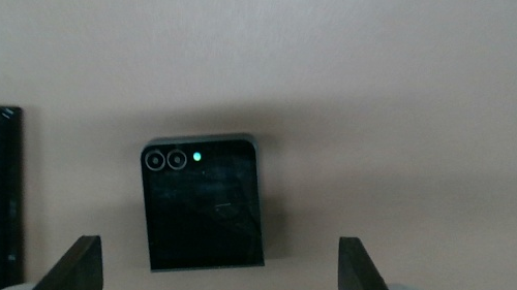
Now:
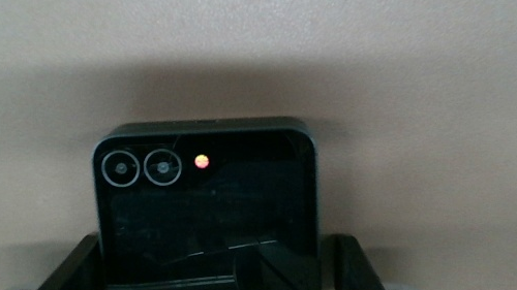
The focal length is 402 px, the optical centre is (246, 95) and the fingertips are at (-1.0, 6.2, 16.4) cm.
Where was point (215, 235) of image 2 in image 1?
[205, 196]
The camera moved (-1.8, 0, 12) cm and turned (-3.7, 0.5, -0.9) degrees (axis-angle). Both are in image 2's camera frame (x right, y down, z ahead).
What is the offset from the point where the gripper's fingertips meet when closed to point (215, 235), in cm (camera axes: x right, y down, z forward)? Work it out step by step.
In image 1: (205, 196)
Lens distortion: small
Corrected for the turn = (205, 196) rotated by (3.7, -0.5, 0.9) degrees = (201, 168)
Parallax in y = 168 - 235 = -67 px
Pixels from centre = 168 - 95 = 73 px
Depth = (focal length · move down - pixels from centre · move ahead) / parallax = (402 · 0 - 73 · 12) / (-67) = (0 - 876) / (-67) = -876 / (-67) = 13.1 cm
Right of the camera = (x - centre x) · depth / focal length = (215 - 246) · 13.1 / 402 = -1.0 cm
Down from the camera = (y - centre y) · depth / focal length = (235 - 95) · 13.1 / 402 = 4.6 cm
Offset = (right, down, depth) - fingertips = (-1.0, 4.6, 13.1) - (-1.0, 6.2, 16.4) = (0.0, -1.6, -3.3) cm
Between the fingers? no
